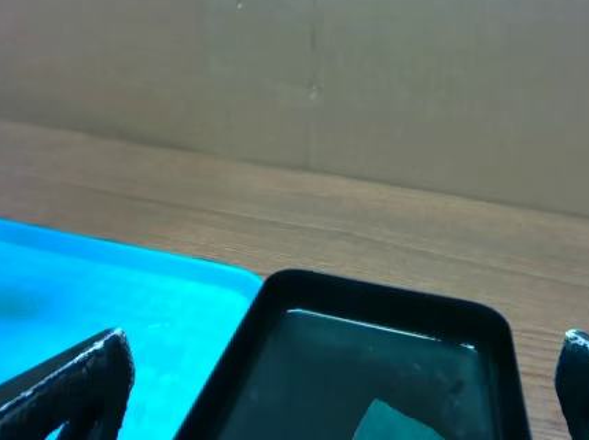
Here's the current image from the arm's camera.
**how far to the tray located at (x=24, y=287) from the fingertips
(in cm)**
~39.1 cm

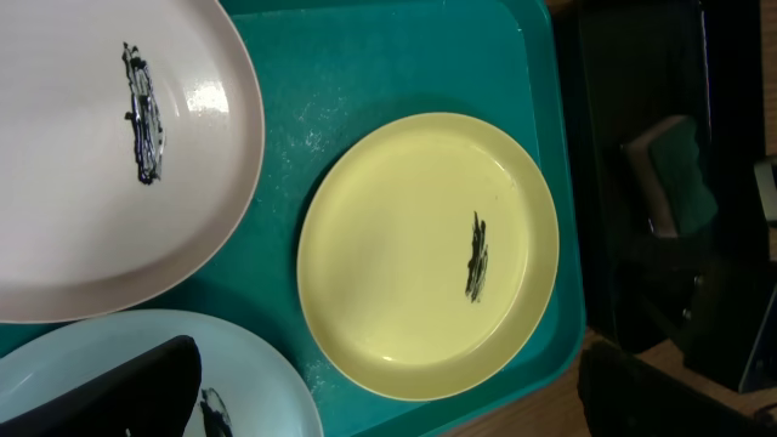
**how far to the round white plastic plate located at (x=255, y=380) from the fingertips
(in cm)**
~16.5 cm

